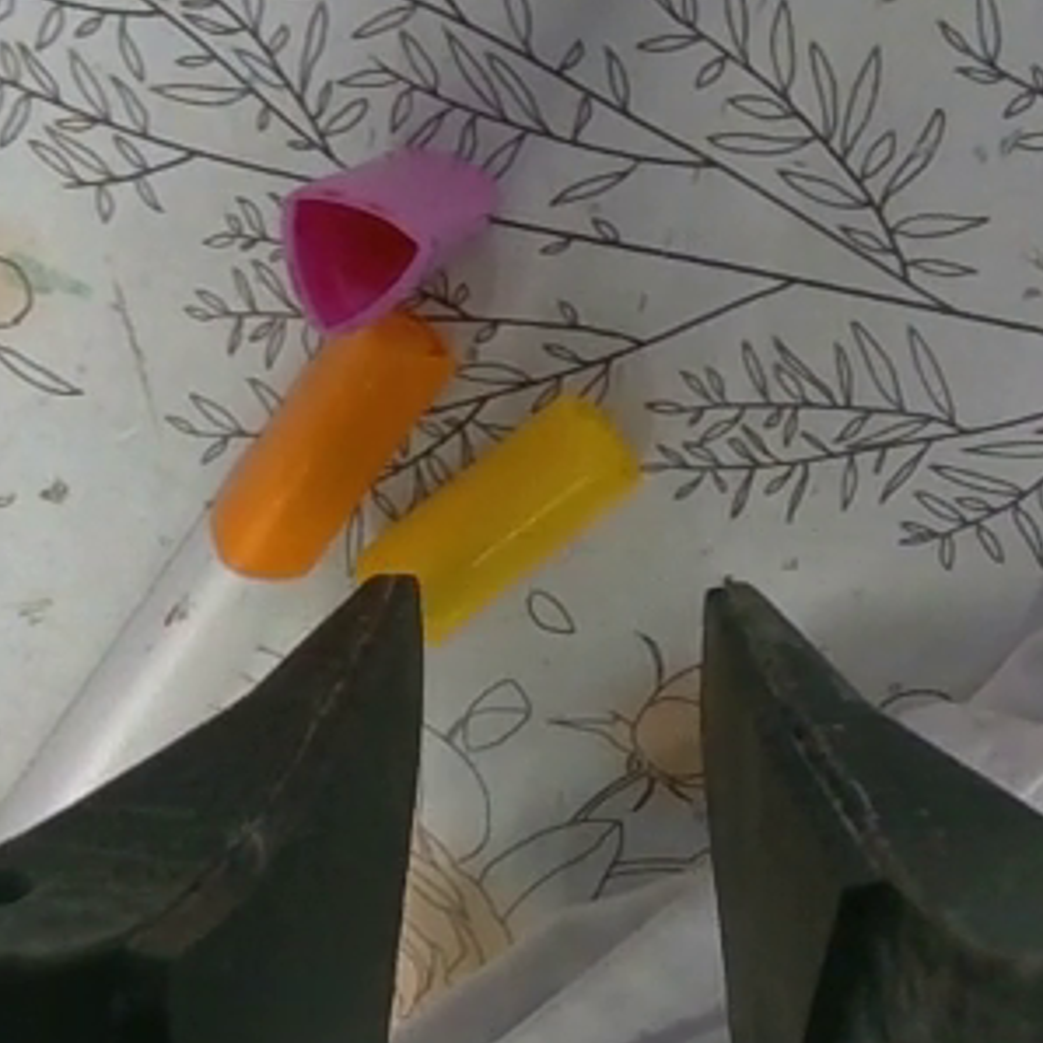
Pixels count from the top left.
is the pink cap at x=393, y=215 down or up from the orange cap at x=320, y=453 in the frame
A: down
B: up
B
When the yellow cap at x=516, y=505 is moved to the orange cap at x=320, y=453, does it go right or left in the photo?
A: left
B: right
A
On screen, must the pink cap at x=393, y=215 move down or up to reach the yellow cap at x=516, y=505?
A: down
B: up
A
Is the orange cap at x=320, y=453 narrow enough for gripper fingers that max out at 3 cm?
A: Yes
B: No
A
